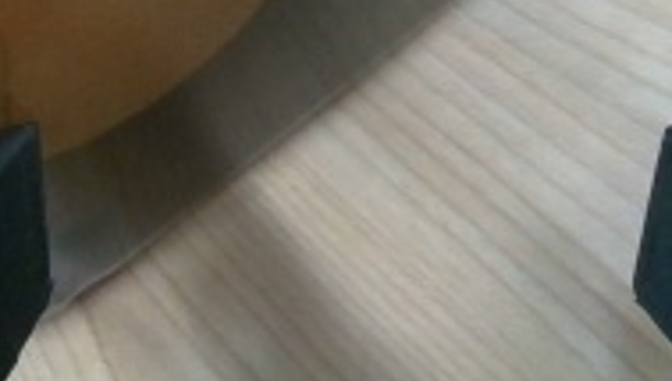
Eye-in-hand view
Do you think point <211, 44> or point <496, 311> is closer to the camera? point <496, 311>
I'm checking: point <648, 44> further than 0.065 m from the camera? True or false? true
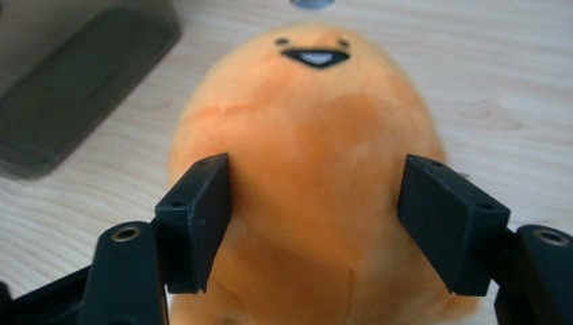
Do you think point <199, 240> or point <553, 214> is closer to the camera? point <199, 240>
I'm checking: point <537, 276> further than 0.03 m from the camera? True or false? true
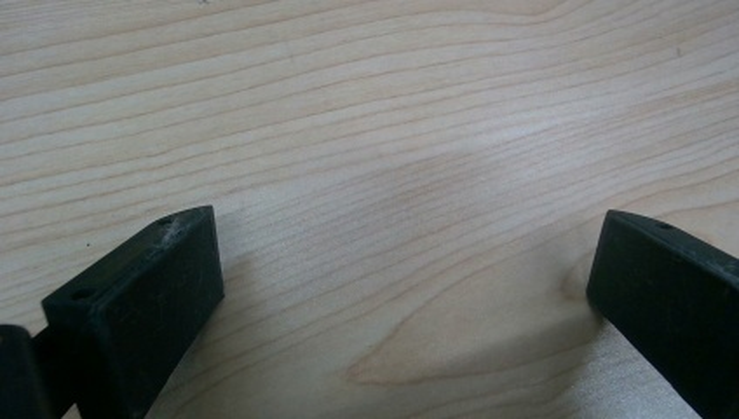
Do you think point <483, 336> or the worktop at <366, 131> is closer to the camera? point <483, 336>
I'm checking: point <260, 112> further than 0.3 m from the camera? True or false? false
